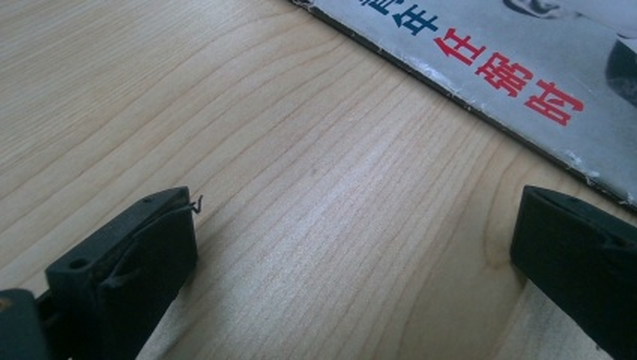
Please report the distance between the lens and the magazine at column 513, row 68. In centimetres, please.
Maybe 12.3 centimetres.
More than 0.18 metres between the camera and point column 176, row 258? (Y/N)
N
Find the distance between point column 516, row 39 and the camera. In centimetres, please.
I'd say 12.8 centimetres.
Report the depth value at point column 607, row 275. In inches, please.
Around 2.4 inches.
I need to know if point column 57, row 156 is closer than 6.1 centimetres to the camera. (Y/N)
N
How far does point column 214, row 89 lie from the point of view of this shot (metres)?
It's roughly 0.124 metres from the lens.
